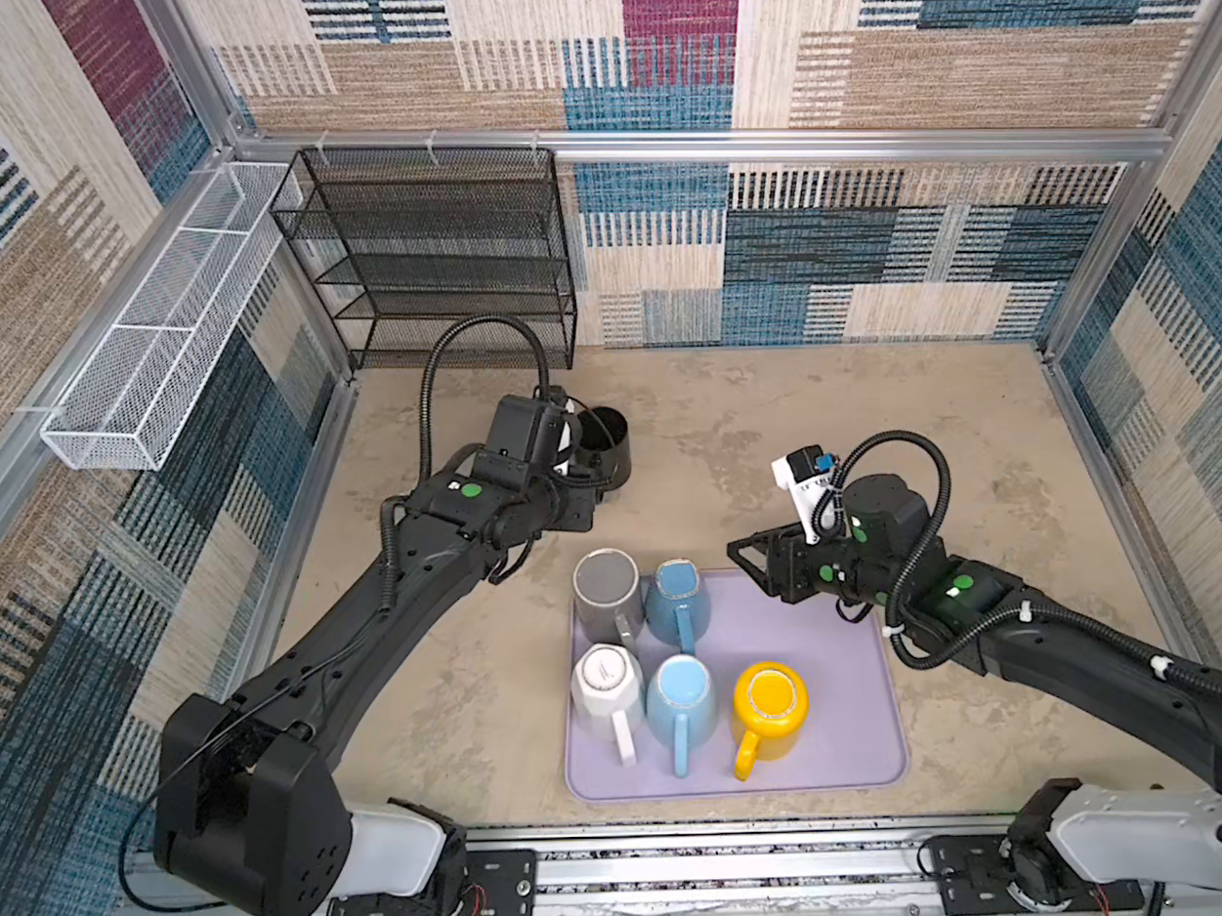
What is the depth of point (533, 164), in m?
0.955
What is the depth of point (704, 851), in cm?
78.6
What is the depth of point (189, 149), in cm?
89.7
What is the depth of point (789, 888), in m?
0.759
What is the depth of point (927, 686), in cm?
88.3
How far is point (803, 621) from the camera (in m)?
0.928
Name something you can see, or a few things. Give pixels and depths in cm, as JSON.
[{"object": "teal blue patterned mug", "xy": [677, 607], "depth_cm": 84.8}, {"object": "grey mug", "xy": [606, 584], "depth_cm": 84.6}, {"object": "white mug", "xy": [607, 690], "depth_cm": 76.9}, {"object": "yellow mug", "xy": [773, 700], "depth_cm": 77.1}, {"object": "black wire mesh shelf rack", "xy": [422, 257], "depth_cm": 112.2}, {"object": "white wire mesh basket", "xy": [152, 360], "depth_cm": 95.8}]
